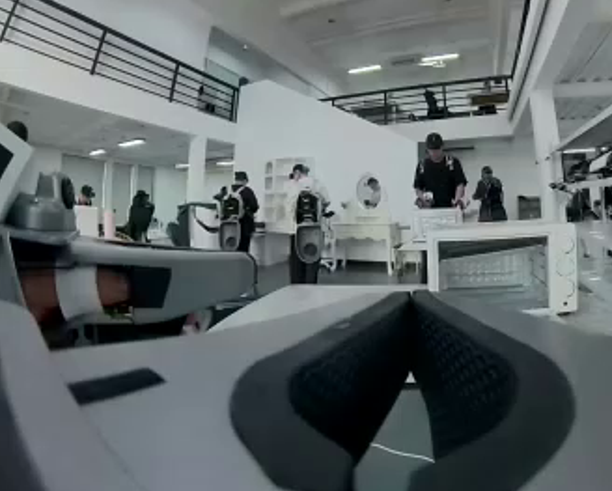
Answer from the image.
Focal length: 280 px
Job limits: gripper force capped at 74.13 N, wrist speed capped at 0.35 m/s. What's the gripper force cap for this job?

The gripper force is capped at 74.13 N.

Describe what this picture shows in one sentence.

A wide-angle gripper view of a bright white workshop-like hall, with dark gripper fingers up close, a white box-shaped oven on a table, and several people in dark clothes and caps working in the background under a railed upper level.

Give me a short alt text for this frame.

Gripper view of people working in a white hall

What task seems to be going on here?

People seem to be working at separate stations, some wearing backpack-like gear, though the gripper's exact task isn't clear.

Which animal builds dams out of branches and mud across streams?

The beaver

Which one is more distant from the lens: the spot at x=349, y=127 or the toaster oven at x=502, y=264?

spot at x=349, y=127

